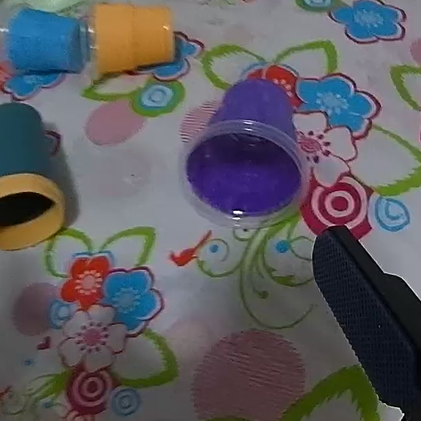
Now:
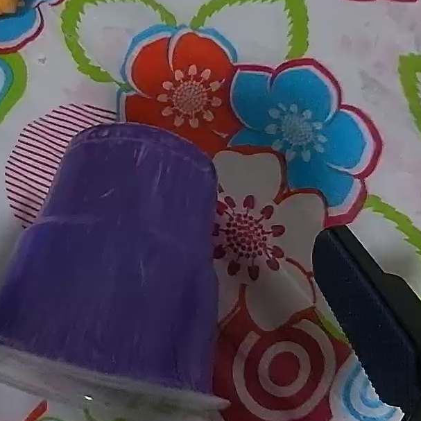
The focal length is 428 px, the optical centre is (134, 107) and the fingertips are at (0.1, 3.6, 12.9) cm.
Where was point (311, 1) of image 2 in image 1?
[338, 46]
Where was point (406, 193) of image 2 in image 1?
[396, 125]
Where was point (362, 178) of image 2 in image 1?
[369, 119]
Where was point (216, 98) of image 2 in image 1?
[289, 92]
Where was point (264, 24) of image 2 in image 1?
[312, 59]
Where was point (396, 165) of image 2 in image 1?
[389, 114]
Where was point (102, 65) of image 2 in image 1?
[227, 83]
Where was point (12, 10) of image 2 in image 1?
[171, 60]
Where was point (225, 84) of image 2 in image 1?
[293, 86]
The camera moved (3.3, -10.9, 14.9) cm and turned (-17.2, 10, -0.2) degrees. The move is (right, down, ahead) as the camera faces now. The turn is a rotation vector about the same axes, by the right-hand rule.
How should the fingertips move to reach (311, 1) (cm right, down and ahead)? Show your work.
Same point in image 1: (338, 46)
Lens distortion: large, but it has little effect on this depth
With the camera's turn undone = (338, 46) rotated by (17.2, -10, 0.2) degrees = (266, -86)
Parallax in y = -86 - 1 = -87 px
Pixels from centre = -86 - 107 = -193 px
Depth = (focal length × move down - pixels from centre × move ahead) / parallax = (428 × (-10.9) - (-193) × 14.9) / (-87) = (-4665.2 - (-2875.7)) / (-87) = -1789.5 / (-87) = 20.6 cm
Right of the camera ≈ 9.2 cm
Down from the camera ≈ -5.6 cm
Offset = (right, down, depth) - fingertips = (9.2, -5.6, 20.6) - (0.1, 3.6, 12.9) = (9.1, -9.2, 7.7) cm
Between the fingers? no
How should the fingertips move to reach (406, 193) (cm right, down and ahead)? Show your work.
Same point in image 1: (396, 125)
Lens distortion: large, but it has little effect on this depth
With the camera's turn undone = (396, 125) rotated by (17.2, -10, 0.2) degrees = (308, -1)
Parallax in y = -1 - 193 = -194 px
Pixels from centre = -1 - 107 = -108 px
Depth = (focal length × move down - pixels from centre × move ahead) / parallax = (428 × (-10.9) - (-108) × 14.9) / (-194) = (-4665.2 - (-1609.2)) / (-194) = -3056 / (-194) = 15.8 cm
Right of the camera ≈ 11.9 cm
Down from the camera ≈ 3.8 cm
Offset = (right, down, depth) - fingertips = (11.9, 3.8, 15.8) - (0.1, 3.6, 12.9) = (11.8, 0.2, 2.9) cm
Between the fingers? no
